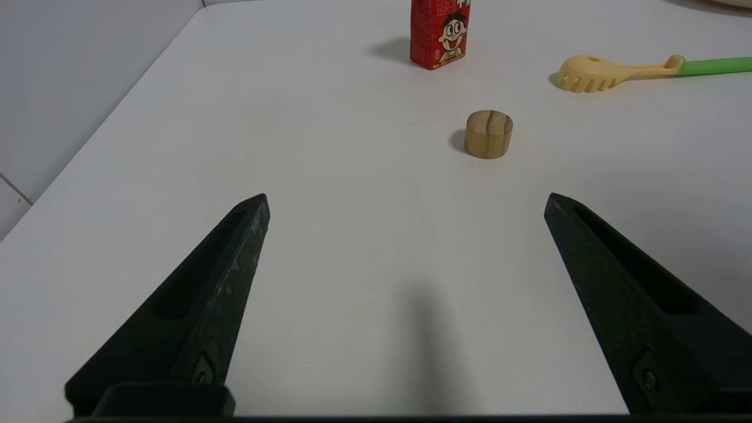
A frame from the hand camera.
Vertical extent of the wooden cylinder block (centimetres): 2.0
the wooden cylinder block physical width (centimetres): 2.9
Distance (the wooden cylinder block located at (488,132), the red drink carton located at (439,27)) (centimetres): 13.3
